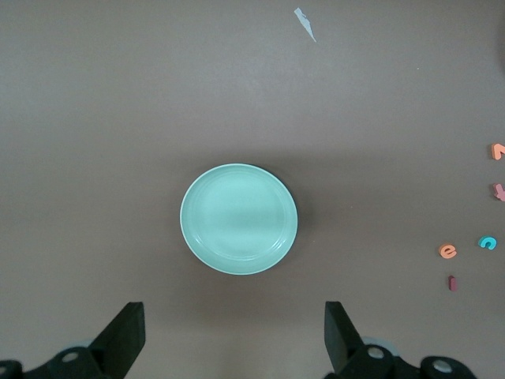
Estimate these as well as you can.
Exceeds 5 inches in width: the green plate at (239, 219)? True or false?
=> true
